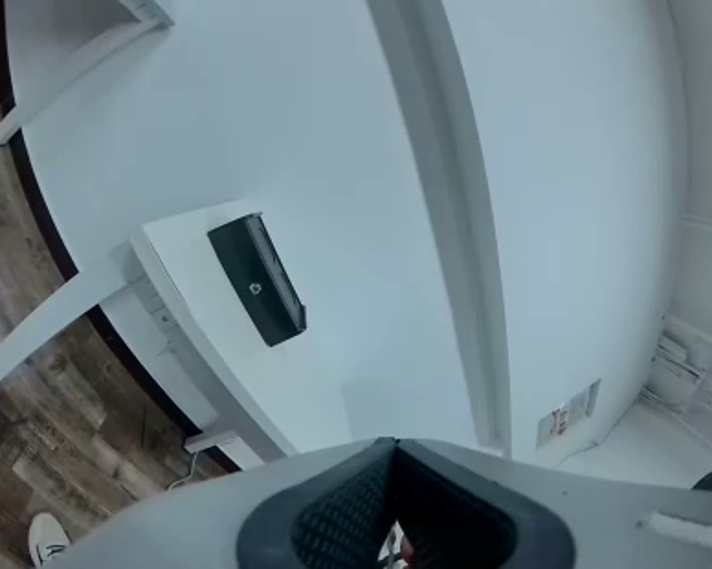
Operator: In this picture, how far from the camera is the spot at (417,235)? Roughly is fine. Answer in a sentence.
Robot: The z-distance from the camera to the spot at (417,235) is 923 mm.
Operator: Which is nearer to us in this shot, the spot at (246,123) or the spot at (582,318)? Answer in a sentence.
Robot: Between the spot at (246,123) and the spot at (582,318), the one closer to the camera is the spot at (246,123).
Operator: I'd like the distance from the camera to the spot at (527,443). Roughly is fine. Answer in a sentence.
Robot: The camera is separated from the spot at (527,443) by 1326 mm.
